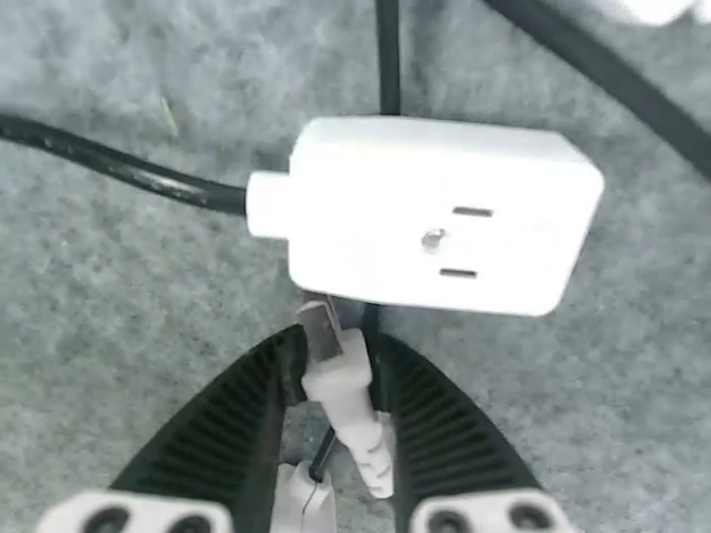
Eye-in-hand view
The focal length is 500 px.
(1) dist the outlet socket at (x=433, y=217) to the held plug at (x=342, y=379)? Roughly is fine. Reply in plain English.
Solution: My estimate is 2 inches.
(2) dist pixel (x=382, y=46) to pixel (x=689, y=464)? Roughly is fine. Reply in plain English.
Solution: My estimate is 5 inches.
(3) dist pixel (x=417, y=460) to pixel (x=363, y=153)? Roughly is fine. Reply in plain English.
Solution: My estimate is 2 inches.
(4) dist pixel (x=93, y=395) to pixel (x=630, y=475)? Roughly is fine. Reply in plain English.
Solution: My estimate is 6 inches.
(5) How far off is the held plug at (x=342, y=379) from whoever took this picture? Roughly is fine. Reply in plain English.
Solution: 4 inches or so.
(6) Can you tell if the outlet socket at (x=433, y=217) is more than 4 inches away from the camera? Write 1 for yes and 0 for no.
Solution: 0
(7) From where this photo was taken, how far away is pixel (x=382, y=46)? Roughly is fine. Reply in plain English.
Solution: That's 4 inches.
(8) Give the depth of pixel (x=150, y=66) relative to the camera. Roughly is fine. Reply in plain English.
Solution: It's about 4 inches away.
